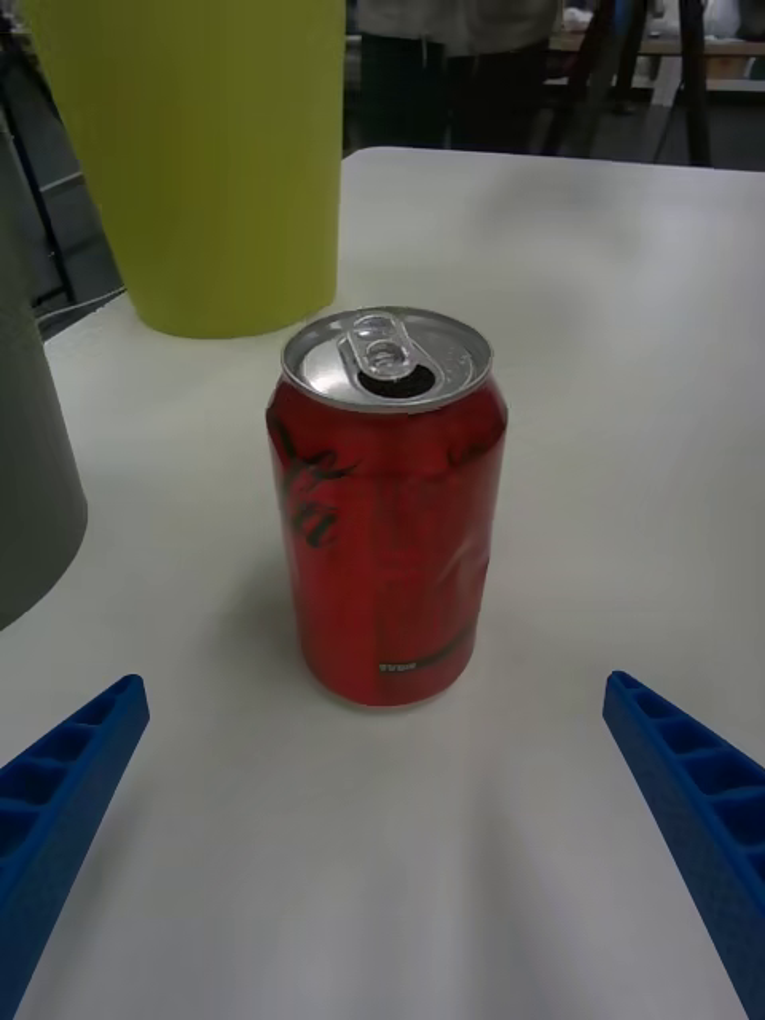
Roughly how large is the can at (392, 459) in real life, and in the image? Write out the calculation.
Actual size ≈ 13.2 cm
Edge pixels: (370, 309), (428, 697)
Size in the image = √((428 - 370)² + (697 - 309)²) = 392 px
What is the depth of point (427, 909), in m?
0.180
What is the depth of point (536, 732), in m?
0.221
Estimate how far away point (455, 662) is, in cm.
22.2
